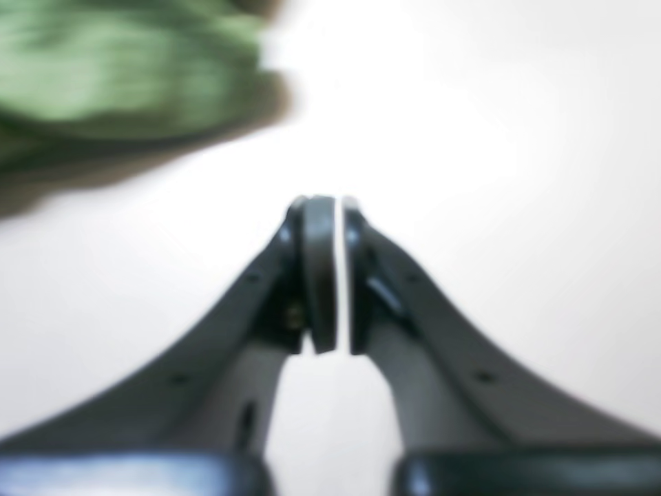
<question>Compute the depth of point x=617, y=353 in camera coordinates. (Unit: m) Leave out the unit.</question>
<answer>0.179</answer>
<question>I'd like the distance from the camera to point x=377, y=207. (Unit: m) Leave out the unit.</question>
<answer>0.195</answer>
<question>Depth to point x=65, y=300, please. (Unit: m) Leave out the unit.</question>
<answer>0.199</answer>
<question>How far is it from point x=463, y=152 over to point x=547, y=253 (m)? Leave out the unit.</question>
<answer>0.066</answer>
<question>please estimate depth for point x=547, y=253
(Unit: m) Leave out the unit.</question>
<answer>0.187</answer>
